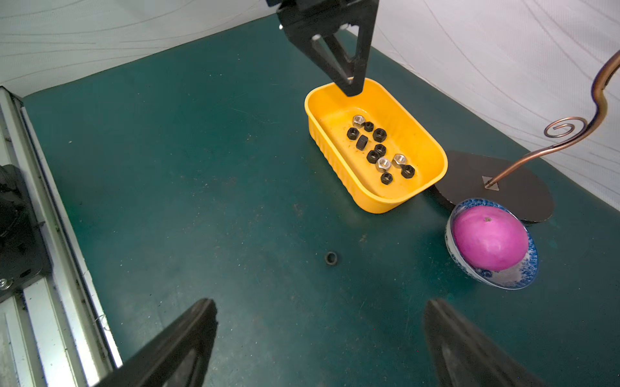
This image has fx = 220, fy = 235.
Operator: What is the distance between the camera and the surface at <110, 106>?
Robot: 0.424 m.
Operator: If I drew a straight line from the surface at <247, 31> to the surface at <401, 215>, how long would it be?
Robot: 0.629 m.
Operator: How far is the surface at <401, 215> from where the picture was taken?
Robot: 0.372 m.
